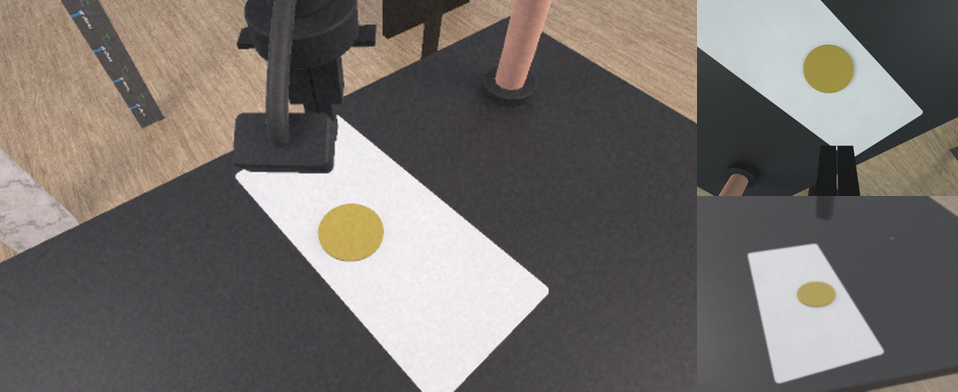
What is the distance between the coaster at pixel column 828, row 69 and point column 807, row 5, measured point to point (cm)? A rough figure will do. about 11 cm
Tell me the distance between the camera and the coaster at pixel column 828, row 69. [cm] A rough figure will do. about 30 cm
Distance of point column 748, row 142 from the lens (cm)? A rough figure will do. about 41 cm
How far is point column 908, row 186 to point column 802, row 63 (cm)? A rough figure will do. about 207 cm
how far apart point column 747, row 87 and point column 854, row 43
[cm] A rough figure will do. about 23 cm
